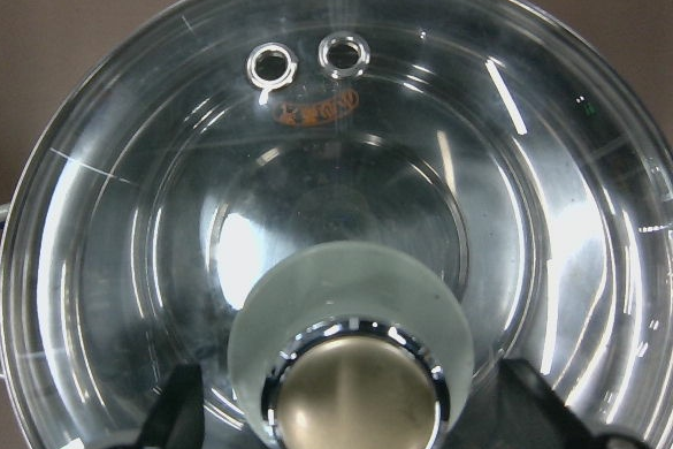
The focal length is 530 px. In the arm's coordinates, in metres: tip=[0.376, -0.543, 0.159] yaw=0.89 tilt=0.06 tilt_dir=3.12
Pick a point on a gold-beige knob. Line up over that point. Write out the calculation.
Gold-beige knob: pixel (357, 397)
Where the gripper would land: (347, 380)
Error right in the image ≈ 0.001 m
Error up in the image ≈ 0.013 m (as if seen from straight overhead; perspective puts the point's pixel below the landing spot)
Image right, in the arm's axes = (cos(yaw), sin(yaw)) = (cos(0.89), sin(0.89)) = (0.629, 0.777)
Image up, in the arm's axes = (-sin(yaw), cos(yaw)) = (-0.777, 0.629)
Move = error right · image right + error up · image up = 0.001 · (0.629, 0.777) + 0.013 · (-0.777, 0.629) = (-0.009, 0.009) m
New position = tip + move = (0.376, -0.543) + (-0.009, 0.009) = (0.367, -0.534) m
Distance to move = √((-0.009)² + 0.009²) = 0.013 m
Already lined up (within 0.02 m)? 0.013 < 0.02, so yes
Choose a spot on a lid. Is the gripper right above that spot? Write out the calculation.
Lid: pixel (530, 195)
Where the gripper would land: (347, 380)
Error right in the image ≈ 0.081 m
Error up in the image ≈ 0.050 m
Image right, in the arm's axes = (cos(yaw), sin(yaw)) = (cos(0.89), sin(0.89)) = (0.629, 0.777)
Image up, in the arm's axes = (-sin(yaw), cos(yaw)) = (-0.777, 0.629)
Move = error right · image right + error up · image up = 0.081 · (0.629, 0.777) + 0.050 · (-0.777, 0.629) = (0.012, 0.094) m
New position = tip + move = (0.376, -0.543) + (0.012, 0.094) = (0.388, -0.449) m
Distance to move = √(0.012² + 0.094²) = 0.095 m
Lined up (within 0.02 m)? 0.095 ≥ 0.02, so no
